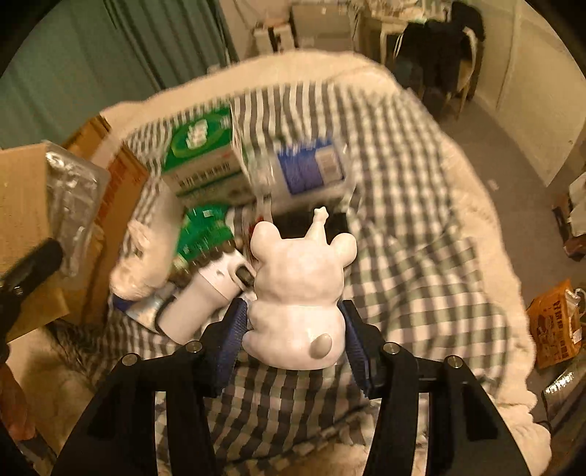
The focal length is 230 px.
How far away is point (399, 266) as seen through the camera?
0.590 ft

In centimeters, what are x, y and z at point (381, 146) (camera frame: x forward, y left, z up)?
(22.6, -10.1, 11.3)

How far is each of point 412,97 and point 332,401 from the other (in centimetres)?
38.6

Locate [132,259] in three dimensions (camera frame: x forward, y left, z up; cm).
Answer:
(18.1, 15.6, -1.4)

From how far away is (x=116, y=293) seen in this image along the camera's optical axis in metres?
0.15

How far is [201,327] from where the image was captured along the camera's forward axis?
0.588ft

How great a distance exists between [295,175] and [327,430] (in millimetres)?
197

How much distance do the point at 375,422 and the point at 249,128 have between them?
344 mm

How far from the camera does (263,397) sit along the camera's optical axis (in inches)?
5.83

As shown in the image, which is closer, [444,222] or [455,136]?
[444,222]

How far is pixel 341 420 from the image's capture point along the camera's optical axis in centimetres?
11.4

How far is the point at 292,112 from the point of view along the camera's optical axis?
0.26 m

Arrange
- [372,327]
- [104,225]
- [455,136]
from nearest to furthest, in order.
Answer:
[372,327] → [104,225] → [455,136]

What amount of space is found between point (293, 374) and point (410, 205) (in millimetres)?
184

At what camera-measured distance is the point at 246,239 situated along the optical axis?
8.60 inches

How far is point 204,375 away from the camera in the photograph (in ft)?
0.21

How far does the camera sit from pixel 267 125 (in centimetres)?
26.8

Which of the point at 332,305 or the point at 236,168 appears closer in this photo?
the point at 332,305

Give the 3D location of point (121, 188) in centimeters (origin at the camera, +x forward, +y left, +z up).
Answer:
(25.0, 24.7, 8.2)

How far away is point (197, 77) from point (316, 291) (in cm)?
240.9

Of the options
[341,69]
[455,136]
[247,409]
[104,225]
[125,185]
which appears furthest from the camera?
[455,136]

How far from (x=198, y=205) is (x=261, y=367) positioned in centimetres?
16.8

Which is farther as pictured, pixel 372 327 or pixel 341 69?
pixel 341 69
